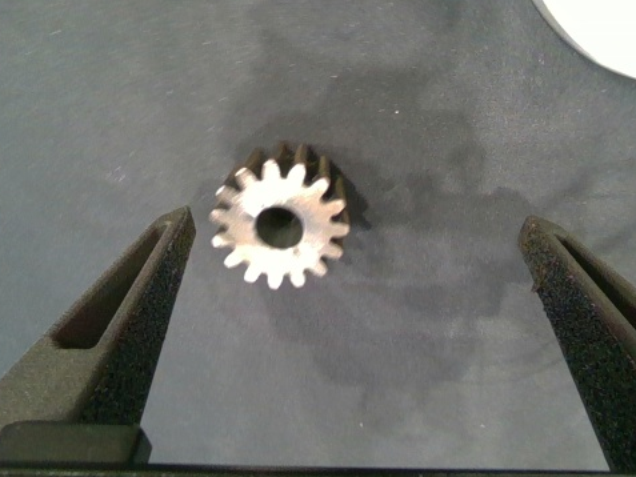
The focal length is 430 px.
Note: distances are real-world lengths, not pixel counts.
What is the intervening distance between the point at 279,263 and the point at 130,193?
0.206 ft

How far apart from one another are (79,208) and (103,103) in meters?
0.04

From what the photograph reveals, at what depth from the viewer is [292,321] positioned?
18.1 centimetres

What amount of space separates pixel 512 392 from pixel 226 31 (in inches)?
7.44

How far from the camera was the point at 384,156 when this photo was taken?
0.15 m

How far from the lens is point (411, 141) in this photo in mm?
147

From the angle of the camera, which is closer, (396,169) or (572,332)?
(572,332)

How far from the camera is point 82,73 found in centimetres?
13.8

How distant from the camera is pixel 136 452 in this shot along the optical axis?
0.06m

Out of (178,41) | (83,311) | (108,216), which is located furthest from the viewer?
(108,216)

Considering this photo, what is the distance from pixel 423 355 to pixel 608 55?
0.13 metres

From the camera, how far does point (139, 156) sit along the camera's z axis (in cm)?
15.0

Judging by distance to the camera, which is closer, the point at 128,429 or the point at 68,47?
the point at 128,429

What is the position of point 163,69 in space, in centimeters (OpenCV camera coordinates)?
(-4.9, -5.4, 13.7)

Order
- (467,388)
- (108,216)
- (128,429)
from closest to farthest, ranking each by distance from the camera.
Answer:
1. (128,429)
2. (108,216)
3. (467,388)

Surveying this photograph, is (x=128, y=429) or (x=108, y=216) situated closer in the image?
(x=128, y=429)

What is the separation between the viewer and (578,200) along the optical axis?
155mm

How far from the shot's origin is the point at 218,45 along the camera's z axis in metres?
0.13

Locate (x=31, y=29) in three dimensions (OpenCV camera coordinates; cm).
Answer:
(-8.8, -6.4, 13.2)

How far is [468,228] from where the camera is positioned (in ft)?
0.53

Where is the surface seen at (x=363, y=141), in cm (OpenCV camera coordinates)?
(1.5, -3.3, 14.7)

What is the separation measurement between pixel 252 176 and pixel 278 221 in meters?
0.02

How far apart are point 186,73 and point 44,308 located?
117mm
